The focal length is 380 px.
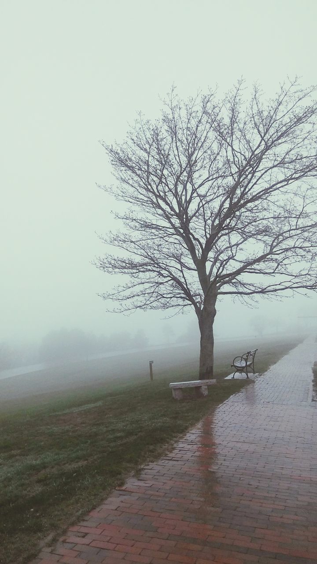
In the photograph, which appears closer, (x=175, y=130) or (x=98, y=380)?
(x=175, y=130)

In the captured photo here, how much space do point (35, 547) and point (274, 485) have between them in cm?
280

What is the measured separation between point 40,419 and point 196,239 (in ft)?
24.0

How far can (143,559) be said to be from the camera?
10.6ft

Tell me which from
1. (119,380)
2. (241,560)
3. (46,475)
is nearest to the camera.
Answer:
(241,560)

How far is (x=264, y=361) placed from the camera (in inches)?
768

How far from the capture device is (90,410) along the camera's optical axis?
10508 mm

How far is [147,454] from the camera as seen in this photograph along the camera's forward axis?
231 inches

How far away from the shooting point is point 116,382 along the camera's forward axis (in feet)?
89.7

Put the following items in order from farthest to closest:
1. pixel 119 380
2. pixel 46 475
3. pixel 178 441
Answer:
pixel 119 380 → pixel 178 441 → pixel 46 475

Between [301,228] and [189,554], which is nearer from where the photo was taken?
[189,554]

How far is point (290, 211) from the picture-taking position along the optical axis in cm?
1211

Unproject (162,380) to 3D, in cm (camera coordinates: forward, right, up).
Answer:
(1744, 17, -451)

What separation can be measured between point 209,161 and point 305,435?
927 centimetres

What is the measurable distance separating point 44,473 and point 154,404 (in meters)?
4.83

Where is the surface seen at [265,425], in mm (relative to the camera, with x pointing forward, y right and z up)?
(7266, 2055, -2756)

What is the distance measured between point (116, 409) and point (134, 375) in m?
22.9

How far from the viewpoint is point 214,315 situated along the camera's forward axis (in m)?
13.3

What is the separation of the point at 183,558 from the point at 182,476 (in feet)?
5.87

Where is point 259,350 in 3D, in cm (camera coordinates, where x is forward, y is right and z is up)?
(3180, 844, -578)

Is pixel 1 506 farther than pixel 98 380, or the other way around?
pixel 98 380

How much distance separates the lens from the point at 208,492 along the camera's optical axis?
4.46 m

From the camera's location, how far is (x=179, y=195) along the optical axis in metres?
13.3
